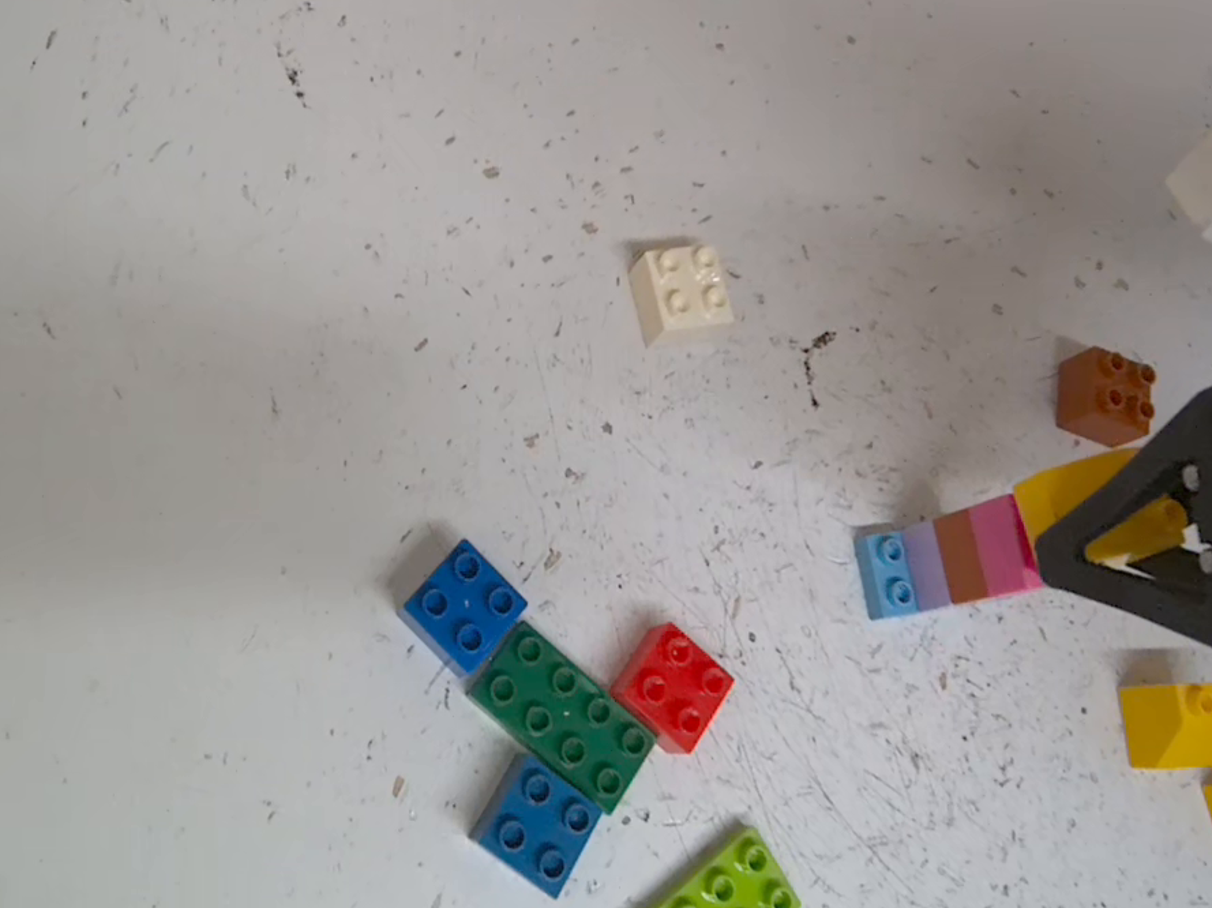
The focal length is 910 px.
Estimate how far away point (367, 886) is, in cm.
30.1
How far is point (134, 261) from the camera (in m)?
0.33
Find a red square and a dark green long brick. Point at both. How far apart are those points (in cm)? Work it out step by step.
Red square: at (674, 685), depth ≈ 32.5 cm
Dark green long brick: at (546, 701), depth ≈ 31.6 cm
Gap across the image ≈ 4.6 cm
Depth gap = 32.5 - 31.6 = 0.9 cm
Distance = √(gap across the image² + depth gap²) = √(4.6² + 0.9²) = 4.7 cm
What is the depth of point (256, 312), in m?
0.33
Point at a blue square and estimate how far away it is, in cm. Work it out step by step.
Location: (537, 826)
Edges: (499, 797), (580, 853)
Apparent size = √((580 - 499)² + (853 - 797)²) = 98 px
Physical size ≈ 3.2 cm
Distance from the camera = focal length × physical size / apparent size = 910 × 3.2 / 98 = 29.7 cm
